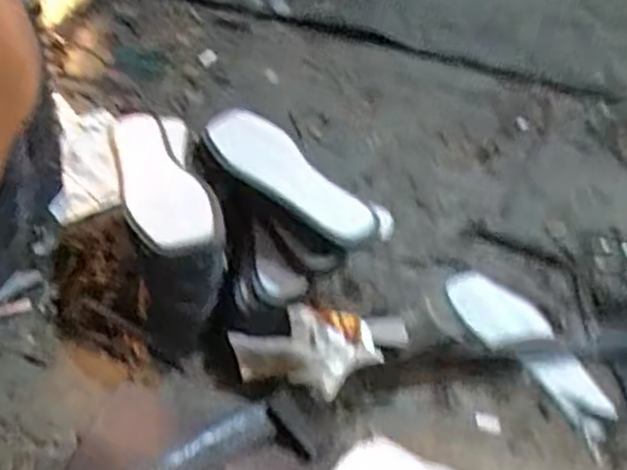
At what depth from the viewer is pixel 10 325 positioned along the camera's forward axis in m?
0.756

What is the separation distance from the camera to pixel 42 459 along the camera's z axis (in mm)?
601

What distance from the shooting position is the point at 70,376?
69.9 cm

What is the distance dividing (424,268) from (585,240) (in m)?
0.232

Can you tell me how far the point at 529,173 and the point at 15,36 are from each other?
811 mm

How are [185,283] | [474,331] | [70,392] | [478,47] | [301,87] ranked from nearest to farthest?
[70,392], [185,283], [474,331], [301,87], [478,47]

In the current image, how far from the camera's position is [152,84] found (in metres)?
1.185

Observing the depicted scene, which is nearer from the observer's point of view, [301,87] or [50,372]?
[50,372]

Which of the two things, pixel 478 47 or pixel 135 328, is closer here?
pixel 135 328

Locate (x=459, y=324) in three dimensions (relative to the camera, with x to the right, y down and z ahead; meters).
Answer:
(0.173, 0.107, 0.848)

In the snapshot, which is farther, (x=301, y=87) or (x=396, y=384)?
(x=301, y=87)

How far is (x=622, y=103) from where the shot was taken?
117.5 centimetres

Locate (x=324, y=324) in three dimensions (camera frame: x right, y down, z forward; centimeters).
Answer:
(1.1, 9.7, 75.7)

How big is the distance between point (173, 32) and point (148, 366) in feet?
2.482

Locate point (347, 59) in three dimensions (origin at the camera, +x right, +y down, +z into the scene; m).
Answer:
(0.061, -0.328, 1.339)

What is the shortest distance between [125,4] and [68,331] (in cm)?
86.0

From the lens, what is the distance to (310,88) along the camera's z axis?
1220mm

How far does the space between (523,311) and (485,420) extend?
171mm

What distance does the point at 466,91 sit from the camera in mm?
1354

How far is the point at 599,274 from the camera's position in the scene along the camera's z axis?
0.950m

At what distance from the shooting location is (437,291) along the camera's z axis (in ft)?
2.841

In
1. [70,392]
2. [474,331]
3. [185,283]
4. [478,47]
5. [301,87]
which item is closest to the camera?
[70,392]

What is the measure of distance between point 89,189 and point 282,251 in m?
0.342
